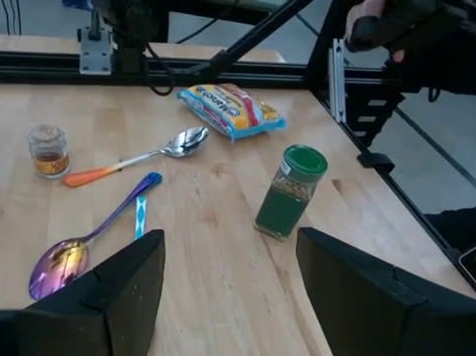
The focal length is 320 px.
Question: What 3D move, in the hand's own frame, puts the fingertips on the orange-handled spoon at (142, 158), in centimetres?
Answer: 8.6 left, 6.2 down and 31.8 forward

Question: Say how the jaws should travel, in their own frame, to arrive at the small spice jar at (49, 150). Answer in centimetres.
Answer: 18.0 left, 3.5 down and 25.7 forward

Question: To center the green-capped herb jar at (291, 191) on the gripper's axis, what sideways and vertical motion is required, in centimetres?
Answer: 8.2 right and 6.4 down

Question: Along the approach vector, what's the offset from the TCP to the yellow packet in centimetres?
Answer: 38.9

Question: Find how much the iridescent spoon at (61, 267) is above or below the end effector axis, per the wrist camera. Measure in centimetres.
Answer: 12.3 down

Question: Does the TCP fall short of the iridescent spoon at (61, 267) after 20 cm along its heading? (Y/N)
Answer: N.

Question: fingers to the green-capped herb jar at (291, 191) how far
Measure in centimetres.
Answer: 22.9

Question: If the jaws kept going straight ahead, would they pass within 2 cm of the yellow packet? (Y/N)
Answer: N.

